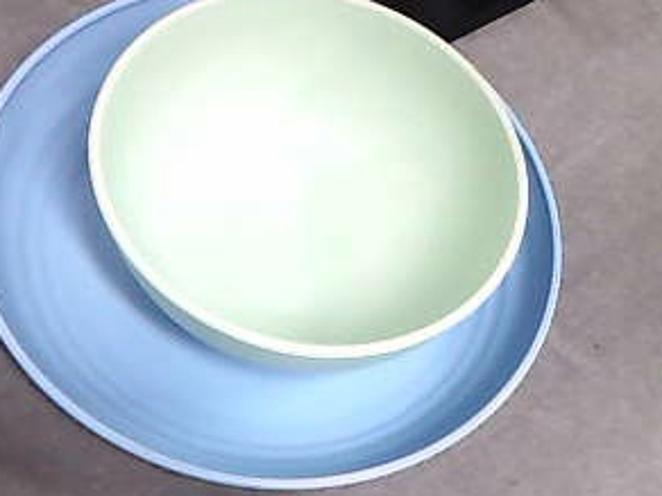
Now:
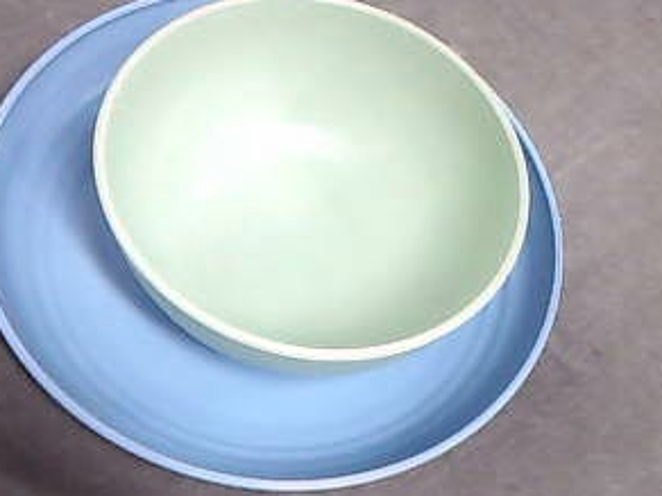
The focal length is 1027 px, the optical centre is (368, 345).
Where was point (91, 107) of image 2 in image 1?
[88, 99]
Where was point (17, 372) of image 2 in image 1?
[16, 361]
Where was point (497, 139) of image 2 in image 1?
[496, 137]
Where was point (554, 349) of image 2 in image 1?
[554, 344]
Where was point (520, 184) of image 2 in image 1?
[518, 183]
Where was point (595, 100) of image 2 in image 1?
[597, 94]
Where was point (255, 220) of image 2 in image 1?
[255, 211]
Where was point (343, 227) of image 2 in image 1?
[344, 219]
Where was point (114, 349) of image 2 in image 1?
[114, 339]
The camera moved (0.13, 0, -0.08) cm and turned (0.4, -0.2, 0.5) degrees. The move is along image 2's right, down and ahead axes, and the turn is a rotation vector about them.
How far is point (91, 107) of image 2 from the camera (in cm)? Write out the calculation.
Match in image 1: (88, 99)
Lens distortion: small
With the camera's turn undone = (88, 99) rotated by (-0.4, 0.2, -0.5) degrees = (90, 109)
Parallax in y = 109 − 107 = 2 px, too small to triangulate
Depth by eye ≈ 37.3 cm
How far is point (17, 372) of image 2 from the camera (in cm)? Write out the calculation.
Match in image 1: (16, 361)
Lens distortion: small
With the camera's turn undone = (16, 361) rotated by (-0.4, 0.2, -0.5) degrees = (20, 371)
Parallax in x = 20 − 17 = 3 px, too small to triangulate
Depth by eye ≈ 33.5 cm
